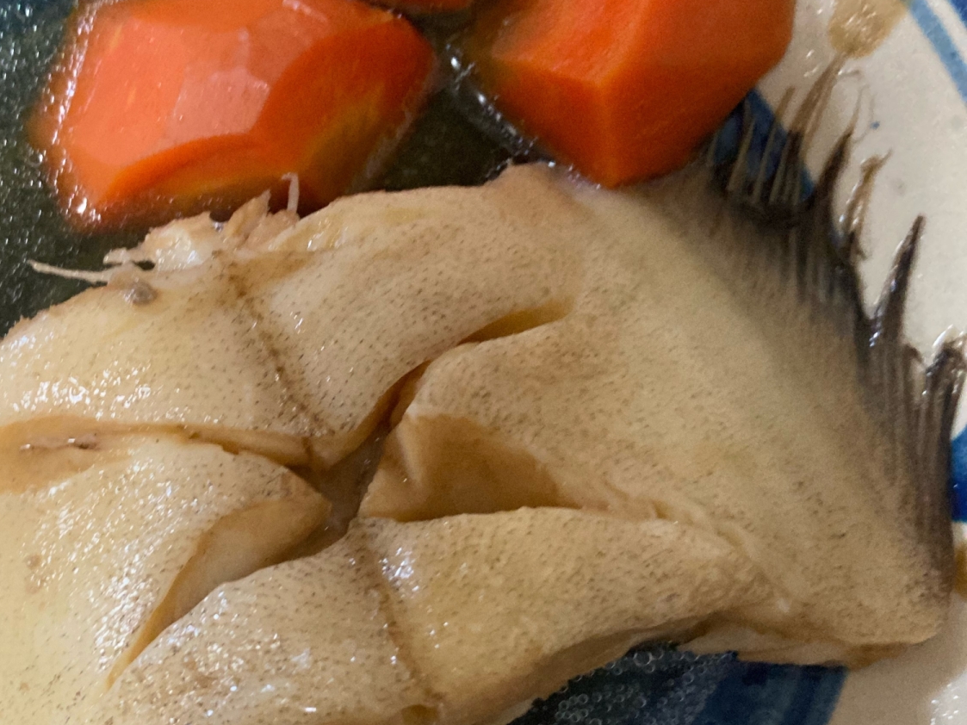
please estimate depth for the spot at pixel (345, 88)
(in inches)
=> 7.2 inches.
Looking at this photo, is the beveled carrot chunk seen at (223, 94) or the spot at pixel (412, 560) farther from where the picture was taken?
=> The beveled carrot chunk seen at (223, 94).
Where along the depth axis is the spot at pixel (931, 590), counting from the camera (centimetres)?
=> 17.0 centimetres.
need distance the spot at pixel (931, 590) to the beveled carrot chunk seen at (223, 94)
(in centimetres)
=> 9.6 centimetres.
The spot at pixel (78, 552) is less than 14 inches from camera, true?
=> Yep.
